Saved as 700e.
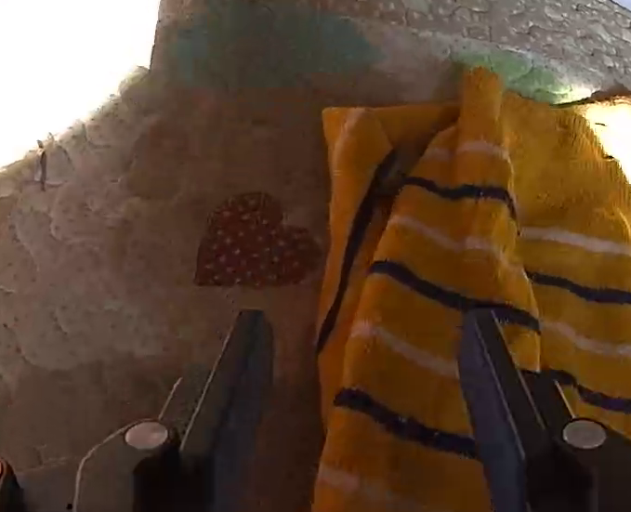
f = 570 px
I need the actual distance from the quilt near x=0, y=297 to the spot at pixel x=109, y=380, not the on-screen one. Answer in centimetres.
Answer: 5.0 cm
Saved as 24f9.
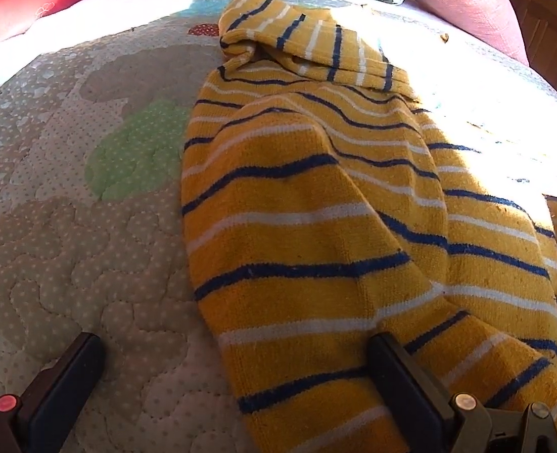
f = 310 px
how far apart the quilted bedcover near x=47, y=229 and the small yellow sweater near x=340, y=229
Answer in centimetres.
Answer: 12.7 cm
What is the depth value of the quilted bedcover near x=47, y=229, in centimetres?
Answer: 11.4 cm
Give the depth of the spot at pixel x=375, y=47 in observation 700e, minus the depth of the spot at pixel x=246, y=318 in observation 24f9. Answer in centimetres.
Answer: 16.5 cm
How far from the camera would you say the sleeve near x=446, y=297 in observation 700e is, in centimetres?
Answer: 16.4 cm
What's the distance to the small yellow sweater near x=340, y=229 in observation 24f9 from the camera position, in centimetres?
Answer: 10.8 cm
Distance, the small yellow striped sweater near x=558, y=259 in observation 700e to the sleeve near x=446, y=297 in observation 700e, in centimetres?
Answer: 6.9 cm
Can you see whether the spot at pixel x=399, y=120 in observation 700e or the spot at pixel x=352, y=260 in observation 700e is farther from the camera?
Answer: the spot at pixel x=399, y=120 in observation 700e
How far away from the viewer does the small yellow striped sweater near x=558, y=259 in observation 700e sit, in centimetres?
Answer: 20.5 cm
